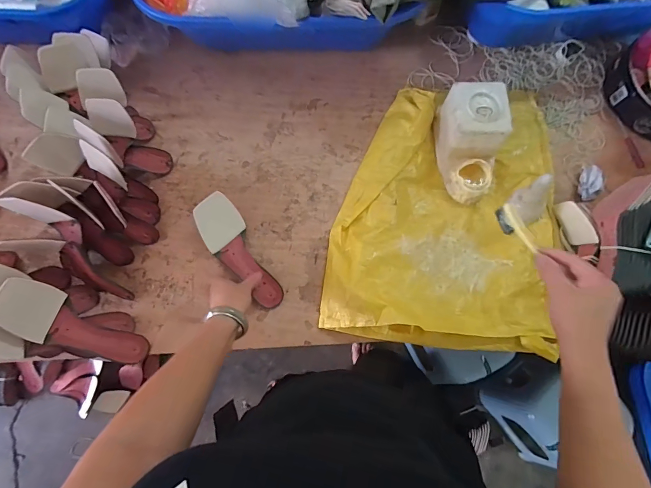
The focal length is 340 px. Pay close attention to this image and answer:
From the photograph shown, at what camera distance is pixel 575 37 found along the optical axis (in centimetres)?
79.6

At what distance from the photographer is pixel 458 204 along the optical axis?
2.330ft

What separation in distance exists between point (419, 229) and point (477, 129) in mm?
211

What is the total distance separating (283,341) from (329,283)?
0.458ft

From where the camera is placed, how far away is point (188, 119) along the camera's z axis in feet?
2.562

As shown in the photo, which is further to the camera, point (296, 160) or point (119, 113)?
point (296, 160)

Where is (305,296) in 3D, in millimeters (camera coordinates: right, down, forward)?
(-40, 103, 680)

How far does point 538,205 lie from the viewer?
25.00 inches

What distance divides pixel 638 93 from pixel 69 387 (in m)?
1.885

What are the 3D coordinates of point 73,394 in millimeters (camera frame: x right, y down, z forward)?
(-922, 552, 1256)

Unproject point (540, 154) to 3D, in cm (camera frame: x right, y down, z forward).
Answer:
(45.6, -19.0, 72.6)

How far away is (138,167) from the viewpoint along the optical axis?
2.320 ft

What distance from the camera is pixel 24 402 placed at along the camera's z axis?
4.139 ft

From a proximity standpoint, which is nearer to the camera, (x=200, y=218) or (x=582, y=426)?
(x=582, y=426)

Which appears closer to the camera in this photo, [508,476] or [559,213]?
[559,213]

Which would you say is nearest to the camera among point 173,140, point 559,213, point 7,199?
point 7,199

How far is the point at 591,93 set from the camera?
0.792 meters

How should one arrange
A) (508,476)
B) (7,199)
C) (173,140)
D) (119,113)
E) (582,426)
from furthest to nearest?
(508,476)
(173,140)
(119,113)
(7,199)
(582,426)

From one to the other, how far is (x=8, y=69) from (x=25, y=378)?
1.117 metres

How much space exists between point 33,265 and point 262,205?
1.554ft

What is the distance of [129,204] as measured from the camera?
2.182 feet

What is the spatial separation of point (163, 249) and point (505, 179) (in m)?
0.723

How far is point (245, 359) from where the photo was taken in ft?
4.372
